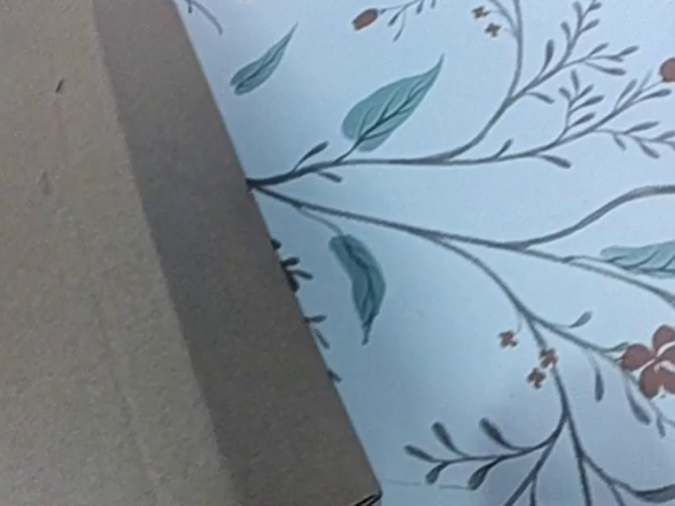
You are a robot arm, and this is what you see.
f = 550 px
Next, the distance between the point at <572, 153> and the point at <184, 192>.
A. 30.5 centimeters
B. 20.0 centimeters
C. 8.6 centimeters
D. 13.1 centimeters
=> C. 8.6 centimeters
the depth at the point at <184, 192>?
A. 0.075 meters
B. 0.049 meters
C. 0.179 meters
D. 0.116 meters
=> D. 0.116 meters
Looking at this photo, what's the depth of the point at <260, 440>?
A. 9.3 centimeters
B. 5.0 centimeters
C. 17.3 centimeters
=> A. 9.3 centimeters
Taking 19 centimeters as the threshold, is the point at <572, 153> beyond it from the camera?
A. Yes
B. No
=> B. No
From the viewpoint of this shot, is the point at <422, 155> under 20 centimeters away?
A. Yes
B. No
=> A. Yes
